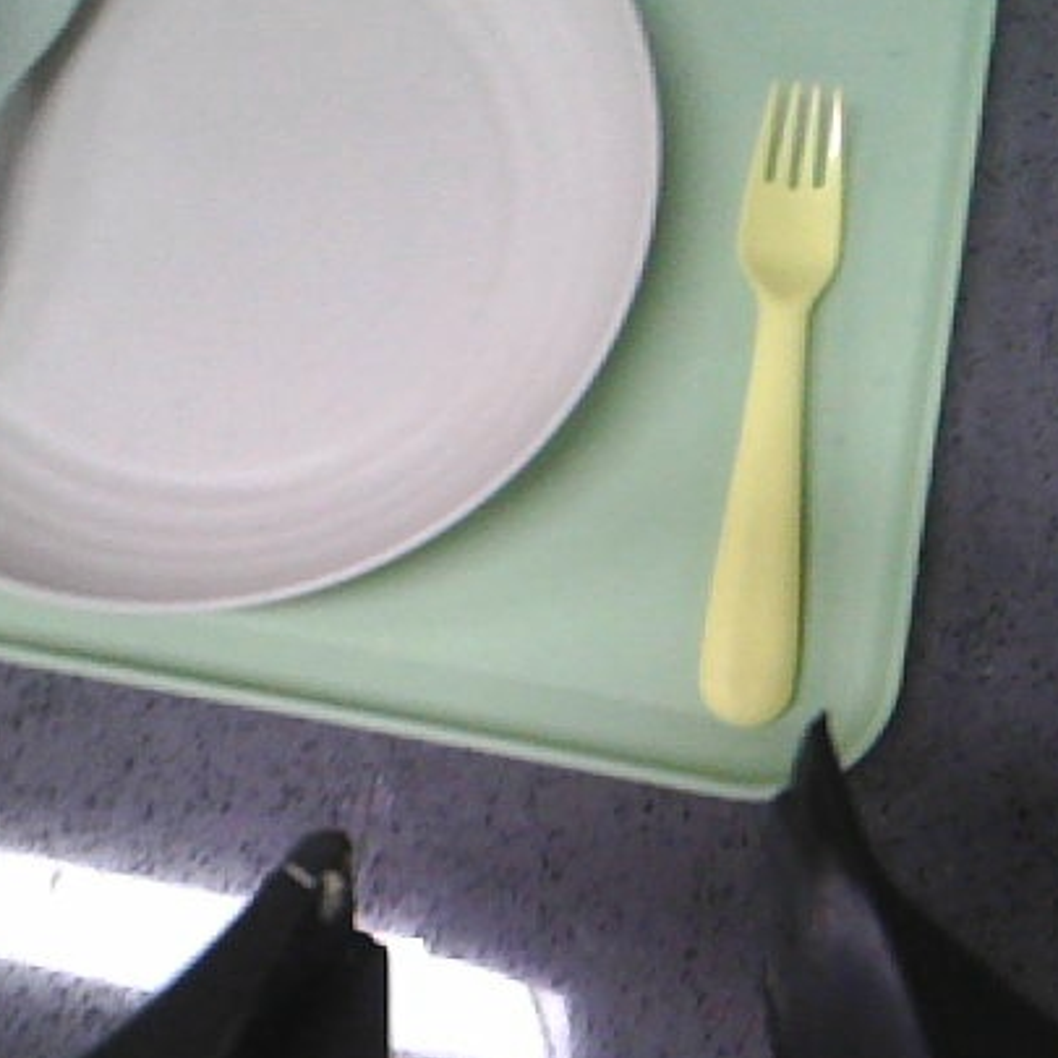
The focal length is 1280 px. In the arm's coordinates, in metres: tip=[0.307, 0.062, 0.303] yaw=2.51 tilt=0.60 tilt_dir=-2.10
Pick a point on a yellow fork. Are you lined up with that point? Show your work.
Yellow fork: at (792, 205)
Spot straight below the gripper: (627, 889)
Gap right in the image: about 0.046 m
Gap up in the image: about 0.165 m
Image right, in the arm's axes = (cos(yaw), sin(yaw)) = (cos(2.51), sin(2.51)) = (-0.807, 0.590)
Image up, in the arm's axes = (-sin(yaw), cos(yaw)) = (-0.590, -0.807)
Move = gap right * image right + gap up * image up = 0.046 * (-0.807, 0.590) + 0.165 * (-0.590, -0.807) = (-0.134, -0.106) m
Target = tip + move = (0.307, 0.062) + (-0.134, -0.106) = (0.173, -0.044) m
Length of the move = sqrt((-0.134)^2 + (-0.106)^2) = 0.171 m
Lined up (within 0.02 m)? 0.171 >= 0.02, so no
